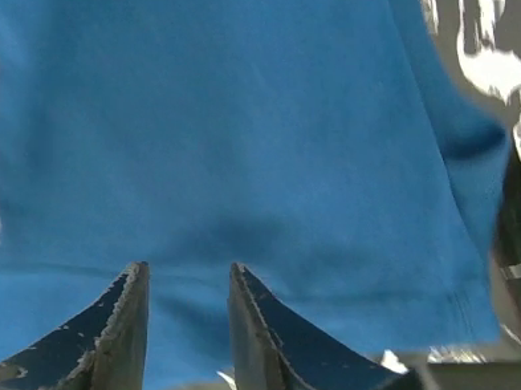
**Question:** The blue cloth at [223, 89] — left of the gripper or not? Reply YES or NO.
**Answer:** NO

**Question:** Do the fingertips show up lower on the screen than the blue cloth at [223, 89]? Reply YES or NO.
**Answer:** YES

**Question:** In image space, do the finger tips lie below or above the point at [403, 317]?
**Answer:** above

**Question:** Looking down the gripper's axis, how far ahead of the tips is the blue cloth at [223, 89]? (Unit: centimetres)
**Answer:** 9.4

